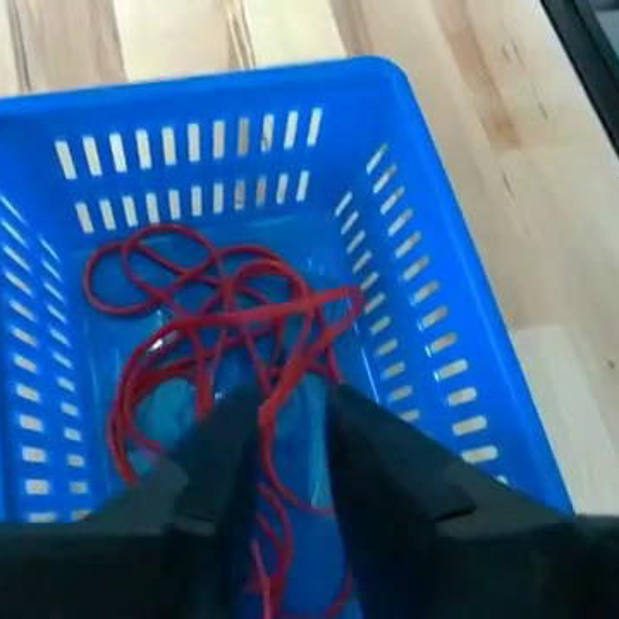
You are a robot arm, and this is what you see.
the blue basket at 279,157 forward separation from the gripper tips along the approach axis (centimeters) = 7.7
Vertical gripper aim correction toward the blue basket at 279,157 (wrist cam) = up
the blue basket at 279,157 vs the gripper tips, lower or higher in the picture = higher
